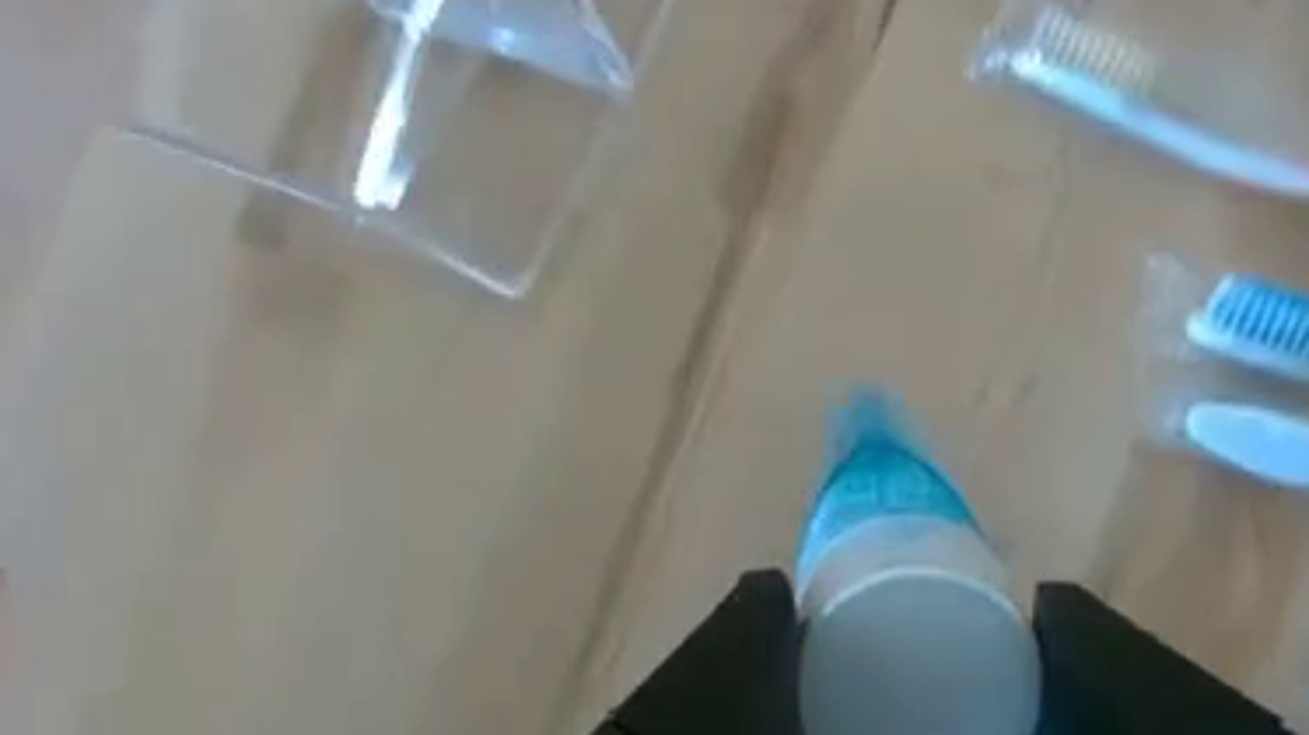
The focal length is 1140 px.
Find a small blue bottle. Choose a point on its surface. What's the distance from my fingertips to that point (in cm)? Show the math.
Where the fingertips would meet: pixel (909, 629), depth: about 11.0 cm
Small blue bottle: pixel (918, 684), depth: about 9.8 cm
Ahead = object depth - fingertip depth = 9.8 - 11.0 = -1.2 cm
Right of the fingertips: about 0.0 cm
Down from the fingertips: about 0.3 cm
Straight-line distance = sqrt(ahead^2 + right^2 + down^2) = sqrt((-1.2)^2 + 0.0^2 + 0.3^2) = 1.2 cm
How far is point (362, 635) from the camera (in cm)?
26.6
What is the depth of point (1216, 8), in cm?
26.3
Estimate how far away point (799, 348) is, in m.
0.264
